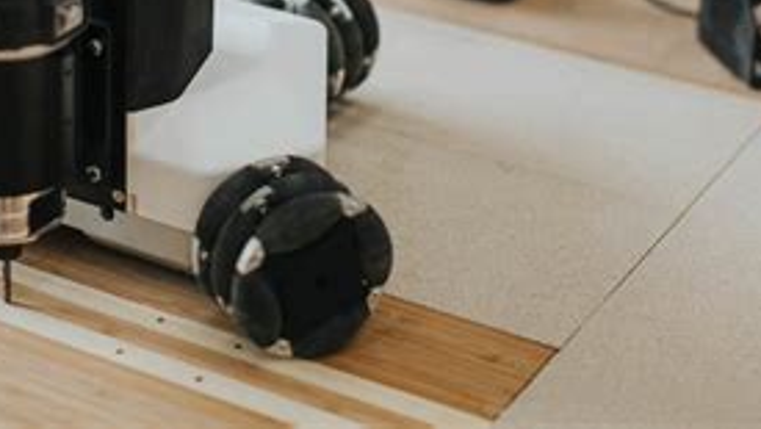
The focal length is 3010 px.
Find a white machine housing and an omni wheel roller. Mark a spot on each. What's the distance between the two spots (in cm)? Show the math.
White machine housing: pixel (233, 76), depth ≈ 161.2 cm
Omni wheel roller: pixel (311, 275), depth ≈ 152.4 cm
Offset across the image ≈ 10.7 cm
Depth offset = 161.2 − 152.4 = 8.8 cm
Total distance = √(offset across the image² + depth offset²) = √(10.7² + 8.8²) = 13.9 cm
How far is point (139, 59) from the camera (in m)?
1.552
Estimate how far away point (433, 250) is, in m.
1.634
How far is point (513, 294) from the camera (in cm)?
159.7
